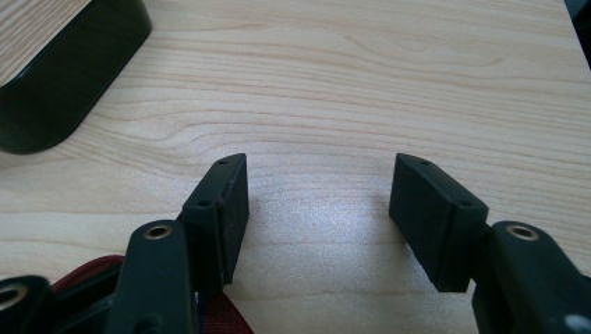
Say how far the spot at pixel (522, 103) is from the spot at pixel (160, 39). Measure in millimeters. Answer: 175 mm
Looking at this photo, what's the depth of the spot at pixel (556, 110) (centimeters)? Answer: 13.2 cm
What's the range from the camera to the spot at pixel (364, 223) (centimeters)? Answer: 10.6 cm
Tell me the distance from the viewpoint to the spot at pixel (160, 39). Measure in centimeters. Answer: 15.3 cm
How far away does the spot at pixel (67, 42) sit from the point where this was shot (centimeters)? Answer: 11.2 cm
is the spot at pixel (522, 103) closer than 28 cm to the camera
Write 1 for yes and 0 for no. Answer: 1
